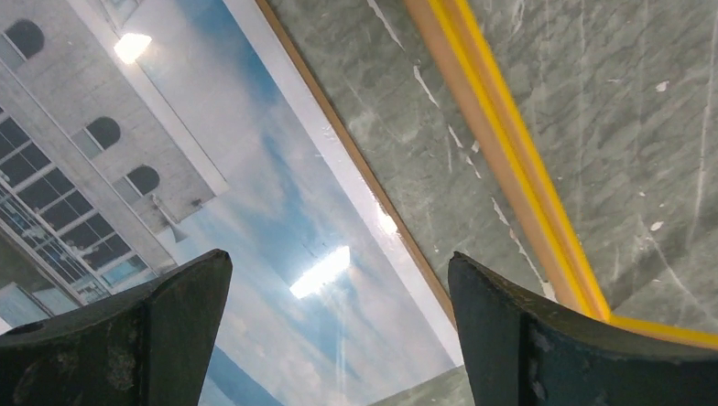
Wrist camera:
(1) Estimate how far the spot at (202, 129) lies from the spot at (59, 145) in the physical scene.
Solution: 91 mm
(2) Could you check if the spot at (583, 158) is closer to the camera than 170 mm? Yes or no?
Solution: No
(3) Compute the depth of the spot at (560, 138) in camera coordinates.
Solution: 247 mm
(4) What is the distance between the camera and the spot at (306, 251)?
Solution: 269 mm
(5) Checking: how far is the spot at (323, 356) from my camera right now?
Solution: 304 mm
(6) What distance is the spot at (59, 145) from the camera at?
Solution: 238 mm
